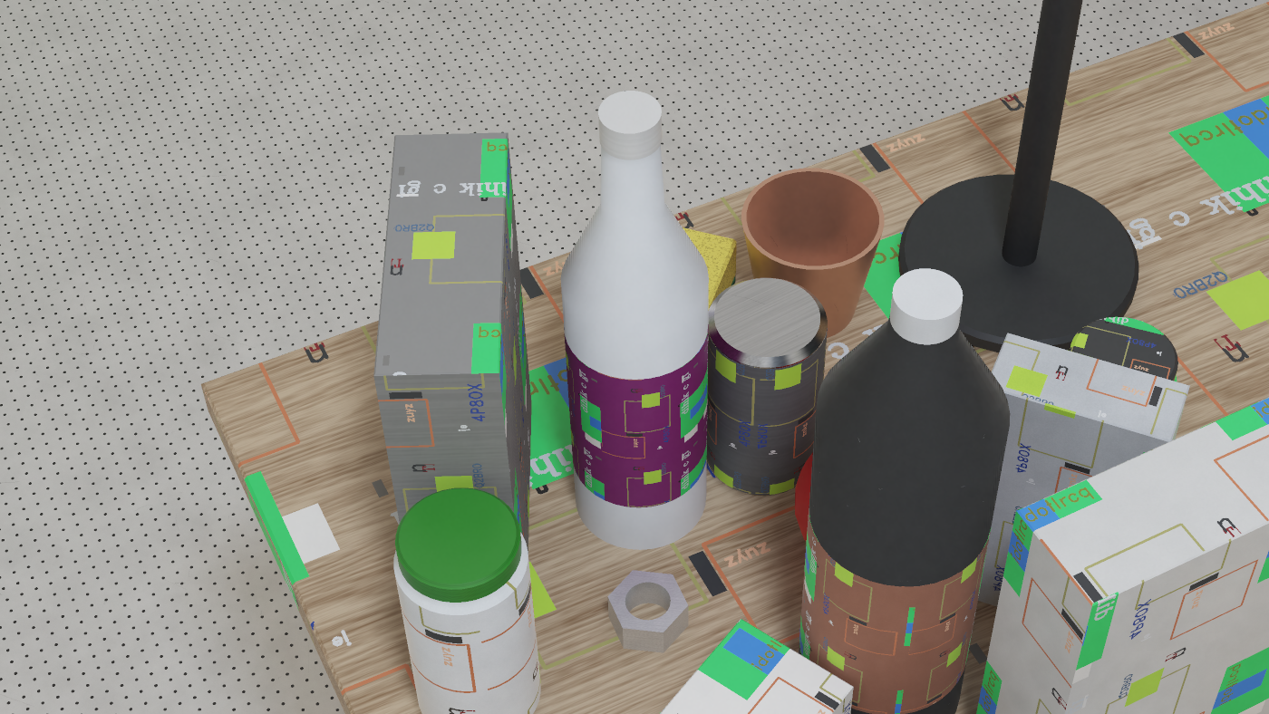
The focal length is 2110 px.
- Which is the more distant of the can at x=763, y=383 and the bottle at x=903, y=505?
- The more distant is the can.
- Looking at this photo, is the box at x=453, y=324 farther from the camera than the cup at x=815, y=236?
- no
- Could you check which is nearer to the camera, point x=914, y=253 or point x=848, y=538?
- Point x=848, y=538 is closer to the camera.
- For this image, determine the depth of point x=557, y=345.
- The camera is 130.3 centimetres from point x=557, y=345.
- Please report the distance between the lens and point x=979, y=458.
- It's about 94.0 centimetres away.
